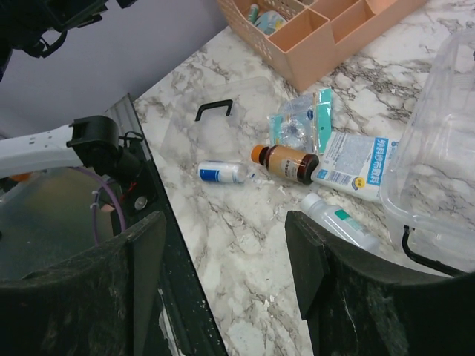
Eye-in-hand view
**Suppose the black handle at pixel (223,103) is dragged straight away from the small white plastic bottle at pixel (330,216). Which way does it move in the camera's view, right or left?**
Left

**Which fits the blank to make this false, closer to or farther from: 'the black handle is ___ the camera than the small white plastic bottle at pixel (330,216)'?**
Closer to

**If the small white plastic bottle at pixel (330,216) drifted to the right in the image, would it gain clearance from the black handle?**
Yes

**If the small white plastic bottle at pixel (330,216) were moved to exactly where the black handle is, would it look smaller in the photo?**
Yes

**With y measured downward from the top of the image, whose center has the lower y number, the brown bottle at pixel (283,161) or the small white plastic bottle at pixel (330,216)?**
The brown bottle

